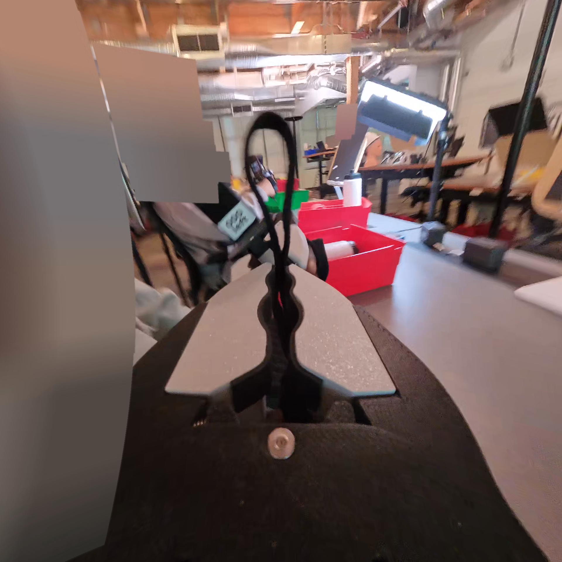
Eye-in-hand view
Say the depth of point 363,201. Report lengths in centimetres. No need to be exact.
102 centimetres
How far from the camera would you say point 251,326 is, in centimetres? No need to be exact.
9 centimetres
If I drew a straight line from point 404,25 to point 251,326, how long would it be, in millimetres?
6497 millimetres
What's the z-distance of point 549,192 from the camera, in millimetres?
429 millimetres
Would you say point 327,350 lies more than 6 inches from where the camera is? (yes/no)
no
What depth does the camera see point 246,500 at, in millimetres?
42 millimetres
